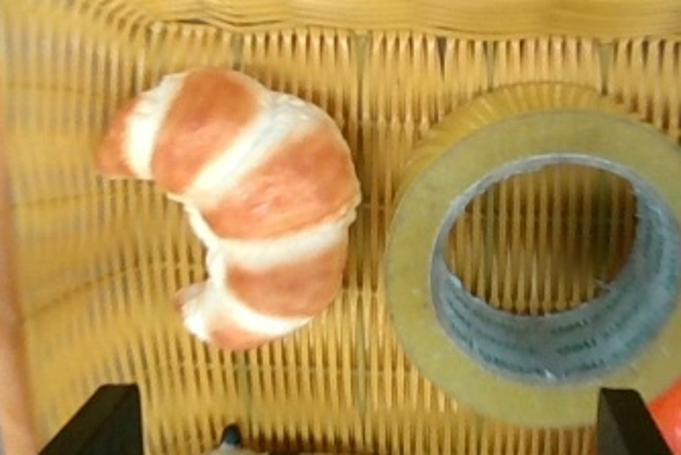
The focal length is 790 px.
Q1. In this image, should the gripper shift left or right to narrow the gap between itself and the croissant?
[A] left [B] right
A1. A

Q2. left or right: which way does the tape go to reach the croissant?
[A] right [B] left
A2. B

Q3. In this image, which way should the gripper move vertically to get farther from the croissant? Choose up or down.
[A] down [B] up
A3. A

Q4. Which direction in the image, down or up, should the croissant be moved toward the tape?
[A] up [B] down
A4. B

